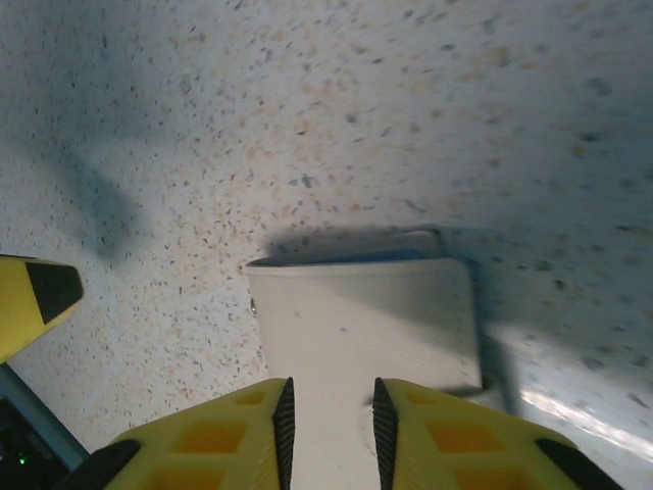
Point <508, 293> has a depth from the camera of 10.7 cm.
The depth of point <168, 125> is 17.5 cm.
From where the picture was taken, point <506, 429> is about 6.5 cm away.
The distance separating point <481, 80> and point <70, 181> is roughly 23.9 cm.
